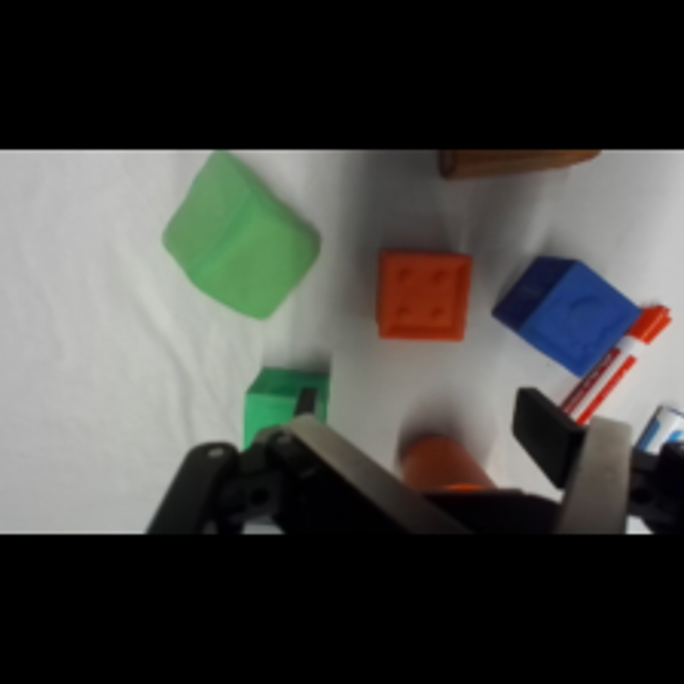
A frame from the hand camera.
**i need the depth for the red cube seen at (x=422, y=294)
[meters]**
0.240 m

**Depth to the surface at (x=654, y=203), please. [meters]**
0.268 m

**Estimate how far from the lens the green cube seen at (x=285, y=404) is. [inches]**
10.2 in

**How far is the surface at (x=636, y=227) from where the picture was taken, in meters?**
0.272 m

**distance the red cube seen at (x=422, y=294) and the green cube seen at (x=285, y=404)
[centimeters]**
12.0 cm

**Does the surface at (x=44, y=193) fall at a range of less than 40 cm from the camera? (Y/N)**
Y

